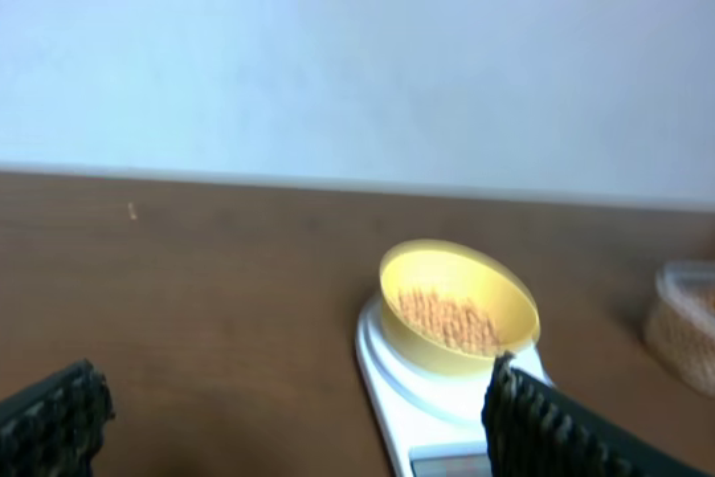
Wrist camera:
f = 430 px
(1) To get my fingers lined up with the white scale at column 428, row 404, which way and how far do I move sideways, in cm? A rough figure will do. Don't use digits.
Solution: Nine centimetres to the right
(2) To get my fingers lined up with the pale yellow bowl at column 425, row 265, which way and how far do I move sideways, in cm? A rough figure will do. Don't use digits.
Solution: Eleven centimetres to the right
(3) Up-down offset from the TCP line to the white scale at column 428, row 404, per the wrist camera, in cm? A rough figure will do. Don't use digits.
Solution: Sixteen centimetres down
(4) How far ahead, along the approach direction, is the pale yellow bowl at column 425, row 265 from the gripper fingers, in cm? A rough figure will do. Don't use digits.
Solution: Twenty-five centimetres
